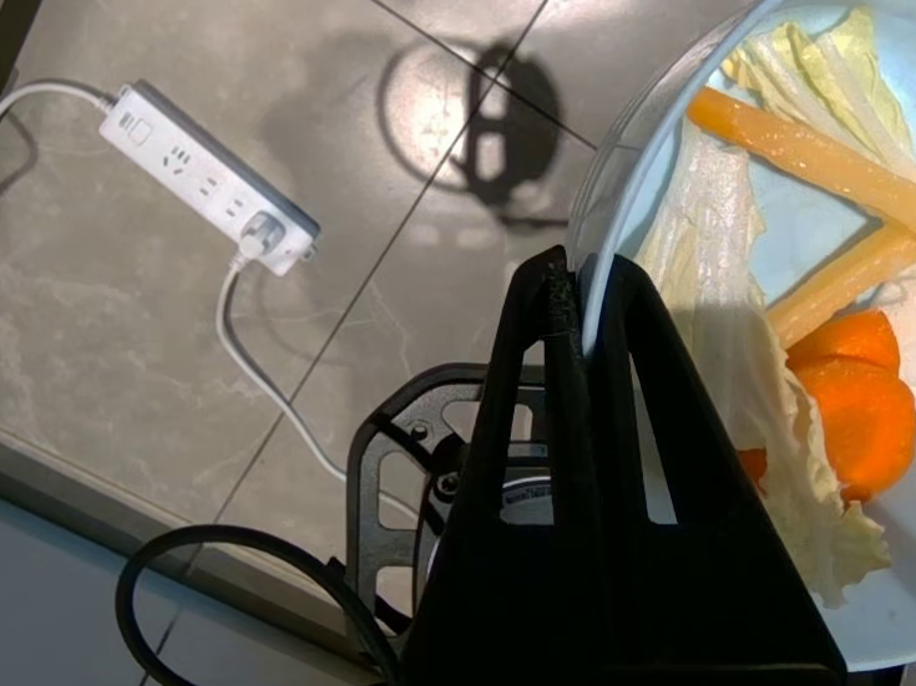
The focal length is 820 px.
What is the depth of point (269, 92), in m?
0.746
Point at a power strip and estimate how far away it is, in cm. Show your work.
Location: (151, 130)
Endpoints: (116, 102), (305, 259)
Span in the image = √((305 − 116)² + (259 − 102)²) = 246 px
Actual span ≈ 21.4 cm
Depth = focal length × actual span / span in the image = 820 × 21.4 / 246 = 71.3 cm
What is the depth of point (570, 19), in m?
0.726
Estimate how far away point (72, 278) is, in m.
0.812
